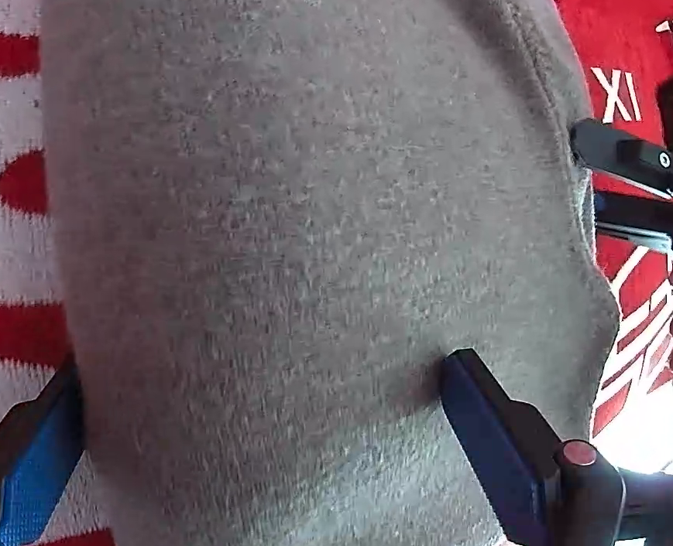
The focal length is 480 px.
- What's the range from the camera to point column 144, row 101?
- 94 millimeters
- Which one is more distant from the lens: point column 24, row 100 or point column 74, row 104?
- point column 24, row 100
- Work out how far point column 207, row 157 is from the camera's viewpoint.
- 99 millimeters
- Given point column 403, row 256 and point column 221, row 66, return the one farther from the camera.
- point column 403, row 256
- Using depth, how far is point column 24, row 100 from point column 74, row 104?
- 46 millimeters
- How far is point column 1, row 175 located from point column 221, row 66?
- 80 millimeters
